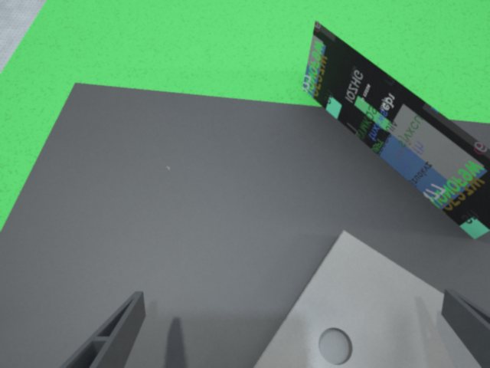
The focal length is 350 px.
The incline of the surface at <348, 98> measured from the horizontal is 90°.
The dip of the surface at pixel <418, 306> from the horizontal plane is 0°.
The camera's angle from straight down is 28°.
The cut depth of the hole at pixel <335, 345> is 0.005m.
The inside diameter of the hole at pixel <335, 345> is 0.013m.
